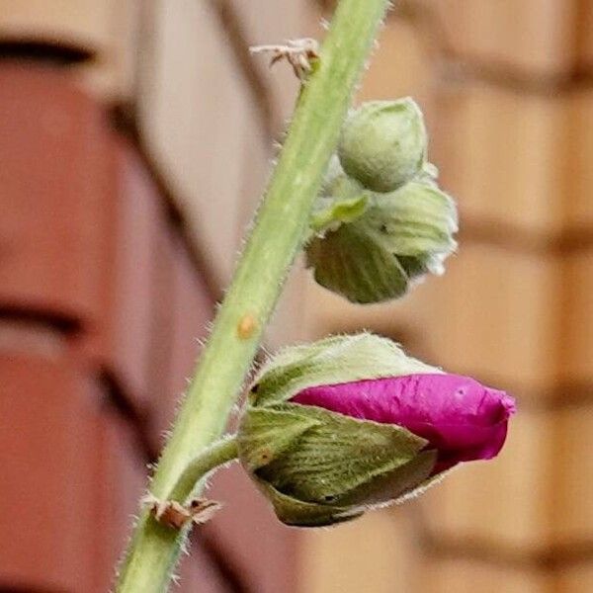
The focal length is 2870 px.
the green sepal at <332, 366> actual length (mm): 24
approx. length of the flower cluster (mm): 28
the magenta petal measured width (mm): 11
